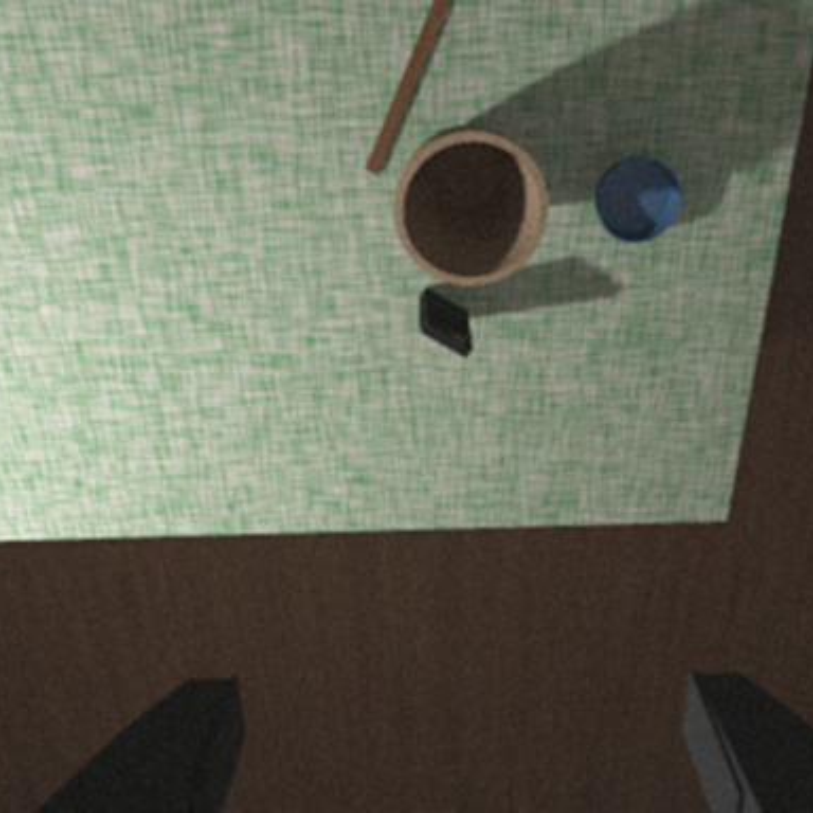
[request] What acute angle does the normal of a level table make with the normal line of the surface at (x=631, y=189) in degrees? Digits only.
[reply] 0
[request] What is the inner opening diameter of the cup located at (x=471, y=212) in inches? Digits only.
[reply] 3
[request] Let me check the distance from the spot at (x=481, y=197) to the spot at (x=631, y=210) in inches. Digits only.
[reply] 4
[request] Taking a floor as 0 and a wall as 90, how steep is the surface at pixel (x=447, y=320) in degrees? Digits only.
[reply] 89
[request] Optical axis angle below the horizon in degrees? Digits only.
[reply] 62
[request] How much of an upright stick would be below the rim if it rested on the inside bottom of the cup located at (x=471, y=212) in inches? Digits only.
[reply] 3
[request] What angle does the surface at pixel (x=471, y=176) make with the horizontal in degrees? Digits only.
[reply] 0
